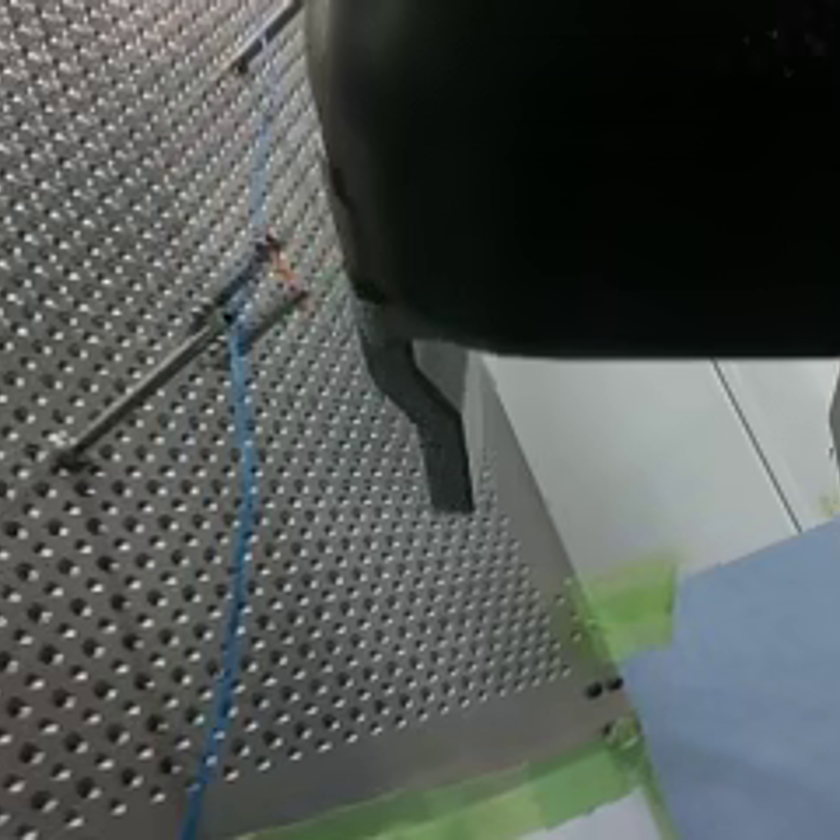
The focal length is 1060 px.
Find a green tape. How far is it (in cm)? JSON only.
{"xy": [624, 596], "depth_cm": 83.5}
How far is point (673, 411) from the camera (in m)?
1.292
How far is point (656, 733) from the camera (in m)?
0.947
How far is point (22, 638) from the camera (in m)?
0.458
